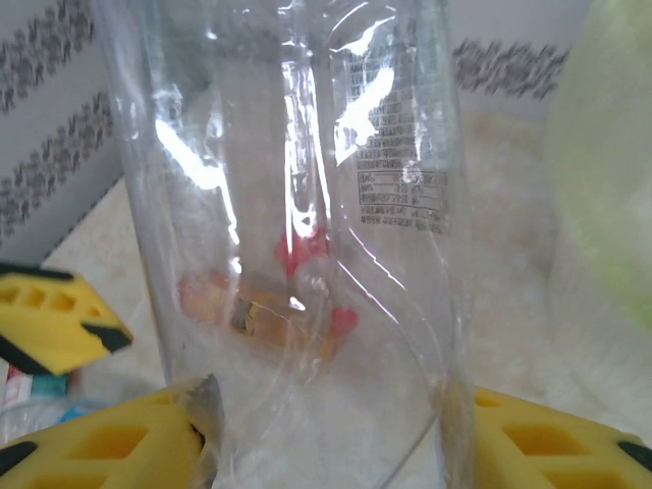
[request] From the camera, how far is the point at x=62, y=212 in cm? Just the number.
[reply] 71.4
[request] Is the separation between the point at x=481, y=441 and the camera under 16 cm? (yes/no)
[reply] yes
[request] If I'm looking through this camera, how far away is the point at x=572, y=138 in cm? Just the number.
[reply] 19.6
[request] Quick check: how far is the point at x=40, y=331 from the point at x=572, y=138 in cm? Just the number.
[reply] 26.4
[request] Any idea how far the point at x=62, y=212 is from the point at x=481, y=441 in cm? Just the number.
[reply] 82.4
